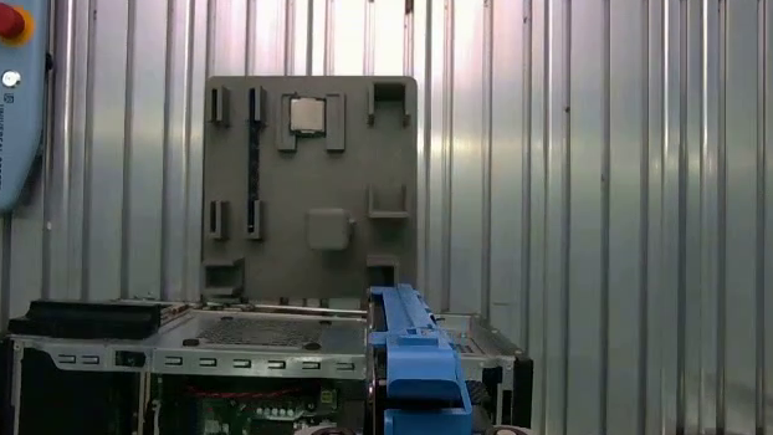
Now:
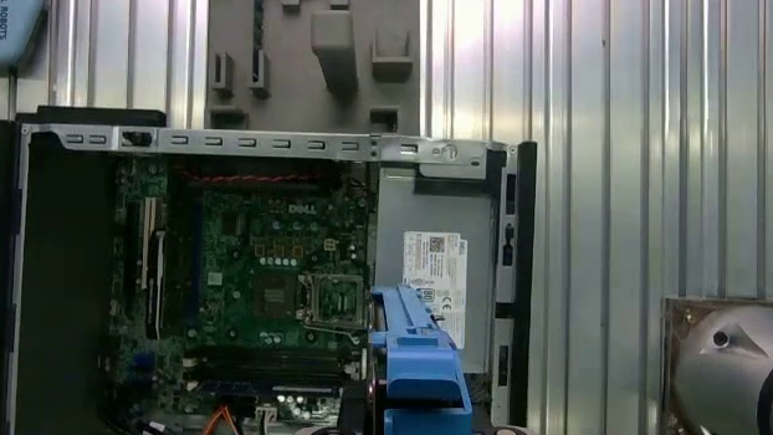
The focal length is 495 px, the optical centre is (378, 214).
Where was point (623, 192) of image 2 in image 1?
[621, 331]
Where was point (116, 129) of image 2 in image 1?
[109, 348]
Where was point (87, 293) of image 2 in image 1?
out of view
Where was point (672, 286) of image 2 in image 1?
[670, 426]
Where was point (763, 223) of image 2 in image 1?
[762, 362]
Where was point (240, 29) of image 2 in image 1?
[235, 171]
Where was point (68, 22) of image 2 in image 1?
[63, 162]
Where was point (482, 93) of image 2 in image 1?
[480, 233]
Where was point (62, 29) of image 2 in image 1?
[57, 168]
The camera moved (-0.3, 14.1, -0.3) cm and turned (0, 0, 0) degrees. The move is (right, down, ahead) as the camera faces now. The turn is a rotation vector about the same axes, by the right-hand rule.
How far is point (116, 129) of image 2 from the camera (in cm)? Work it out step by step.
Match in image 1: (109, 348)
Lens distortion: small
With the camera's turn undone = (109, 348) rotated by (0, 0, 0) degrees = (109, 348)
Shift in y = 348 - 129 = 219 px
Pixels from centre = 348 - 214 = 134 px
Depth = (focal length × move down - pixels from centre × move ahead) / shift = (495 × 14.1 - 134 × (-0.3)) / 219 = (6979.5 - (-40.2)) / 219 = 7019.7 / 219 = 32.1 cm
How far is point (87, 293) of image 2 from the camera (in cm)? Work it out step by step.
Match in image 1: out of view, so can't triangulate
Estimated depth ≈ 42.0 cm
